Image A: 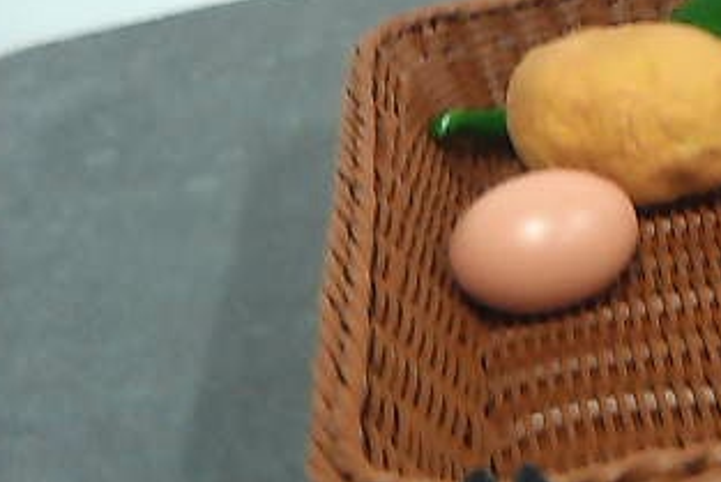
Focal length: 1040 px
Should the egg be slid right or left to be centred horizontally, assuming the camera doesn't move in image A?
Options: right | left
left
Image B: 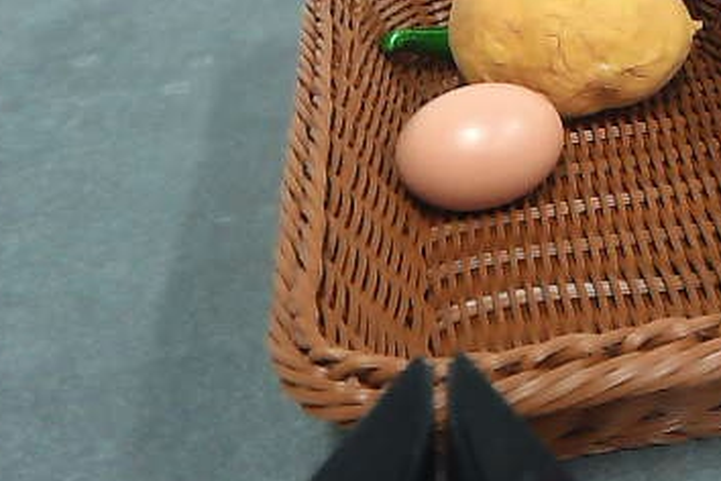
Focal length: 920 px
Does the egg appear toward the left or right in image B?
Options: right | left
right
